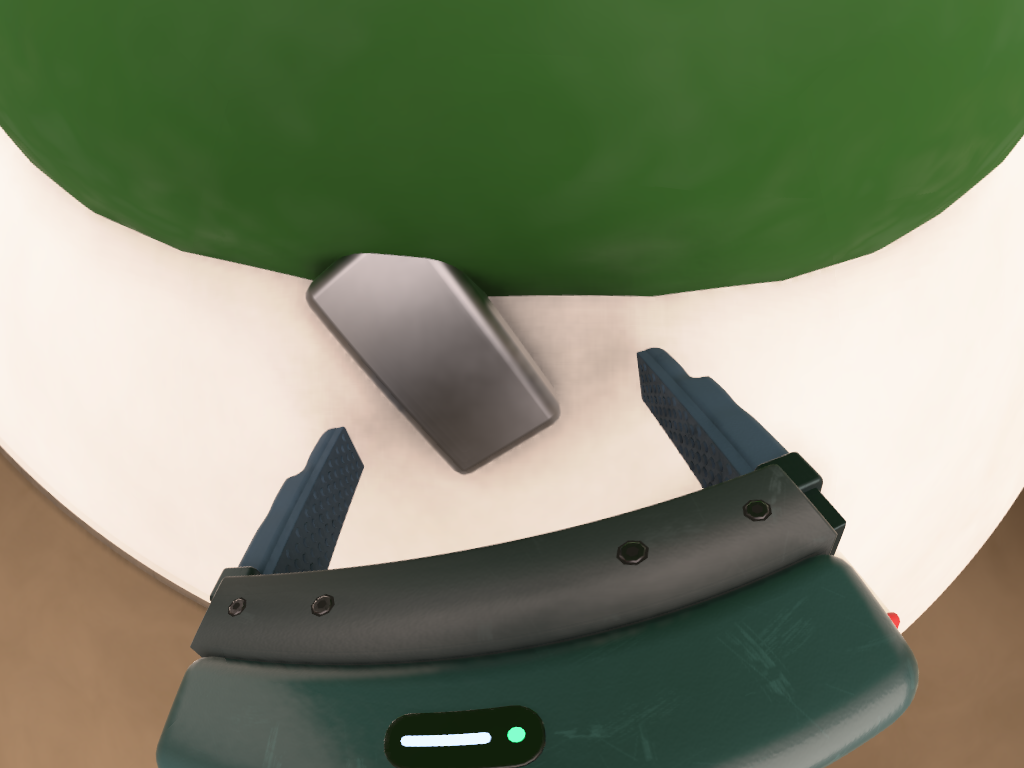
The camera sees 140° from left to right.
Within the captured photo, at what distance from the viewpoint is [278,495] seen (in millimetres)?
115

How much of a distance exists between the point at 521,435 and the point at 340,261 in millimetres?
88

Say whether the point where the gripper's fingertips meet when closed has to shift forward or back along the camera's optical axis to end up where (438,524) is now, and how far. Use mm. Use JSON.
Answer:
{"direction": "forward", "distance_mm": 51}

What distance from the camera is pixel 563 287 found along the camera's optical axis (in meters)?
0.146

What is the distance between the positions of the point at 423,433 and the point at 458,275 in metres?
0.059

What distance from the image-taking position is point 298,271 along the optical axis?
0.137 m

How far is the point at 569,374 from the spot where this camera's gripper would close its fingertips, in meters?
0.039

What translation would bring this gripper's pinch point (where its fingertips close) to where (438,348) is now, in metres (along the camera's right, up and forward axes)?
(-0.017, 0.022, -0.015)

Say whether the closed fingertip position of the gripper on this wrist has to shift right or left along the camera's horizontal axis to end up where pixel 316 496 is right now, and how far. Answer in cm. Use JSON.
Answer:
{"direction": "left", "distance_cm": 5.3}

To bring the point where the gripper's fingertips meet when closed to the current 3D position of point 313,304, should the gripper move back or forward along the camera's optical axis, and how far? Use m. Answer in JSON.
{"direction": "back", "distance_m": 0.024}

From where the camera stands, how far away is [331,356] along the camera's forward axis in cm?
16.1

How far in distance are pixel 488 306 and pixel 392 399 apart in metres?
0.047

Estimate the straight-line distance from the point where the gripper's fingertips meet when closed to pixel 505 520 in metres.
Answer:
0.078

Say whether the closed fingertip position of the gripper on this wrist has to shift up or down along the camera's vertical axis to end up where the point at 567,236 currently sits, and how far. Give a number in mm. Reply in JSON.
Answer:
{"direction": "up", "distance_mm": 52}

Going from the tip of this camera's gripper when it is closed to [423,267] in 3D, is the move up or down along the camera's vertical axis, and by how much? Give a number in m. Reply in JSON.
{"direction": "up", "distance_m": 0.047}

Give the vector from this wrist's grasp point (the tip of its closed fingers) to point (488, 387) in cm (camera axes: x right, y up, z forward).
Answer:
(-0.1, 0.9, -0.7)

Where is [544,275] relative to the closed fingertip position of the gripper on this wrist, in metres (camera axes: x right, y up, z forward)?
(0.018, 0.047, -0.016)

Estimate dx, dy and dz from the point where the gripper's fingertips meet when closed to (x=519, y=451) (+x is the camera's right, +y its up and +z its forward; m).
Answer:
(0.011, -0.019, 0.034)

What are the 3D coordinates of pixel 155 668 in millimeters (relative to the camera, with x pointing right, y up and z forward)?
(-1495, -1193, 1008)

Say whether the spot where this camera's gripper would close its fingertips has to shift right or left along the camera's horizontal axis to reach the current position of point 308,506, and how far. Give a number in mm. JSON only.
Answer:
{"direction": "left", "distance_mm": 53}
